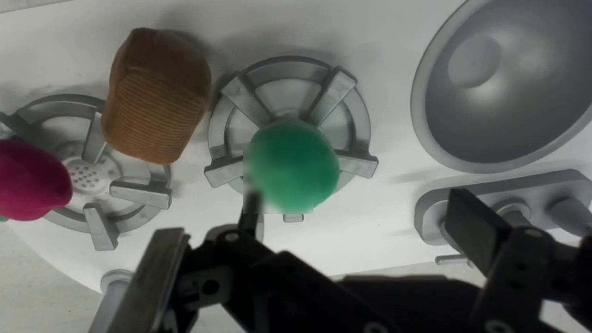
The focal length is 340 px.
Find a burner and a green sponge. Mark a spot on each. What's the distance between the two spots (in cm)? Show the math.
Burner: pixel (333, 95), depth ≈ 24.2 cm
Green sponge: pixel (296, 167), depth ≈ 19.7 cm
Gap across the image ≈ 5.8 cm
Depth gap = 24.2 - 19.7 = 4.5 cm
Straight-line distance = √(gap across the image² + depth gap²) = √(5.8² + 4.5²) = 7.3 cm
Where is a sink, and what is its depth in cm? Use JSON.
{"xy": [467, 125], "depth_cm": 28.1}
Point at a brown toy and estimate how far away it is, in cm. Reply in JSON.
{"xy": [157, 97], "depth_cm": 19.3}
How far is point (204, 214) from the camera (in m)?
0.316
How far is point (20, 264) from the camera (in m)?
1.001
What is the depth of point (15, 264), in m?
1.002
